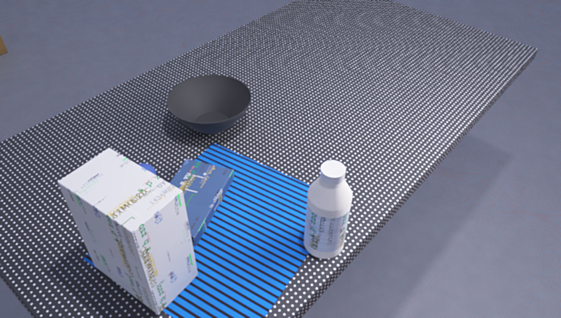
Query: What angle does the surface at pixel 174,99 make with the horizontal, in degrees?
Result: 60 degrees
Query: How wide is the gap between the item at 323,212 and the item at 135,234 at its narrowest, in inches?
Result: 6.0 inches
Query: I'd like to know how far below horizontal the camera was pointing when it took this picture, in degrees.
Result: 42 degrees
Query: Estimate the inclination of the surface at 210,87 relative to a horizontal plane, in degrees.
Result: 55 degrees
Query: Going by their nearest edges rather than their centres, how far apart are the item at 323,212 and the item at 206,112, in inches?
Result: 8.8 inches
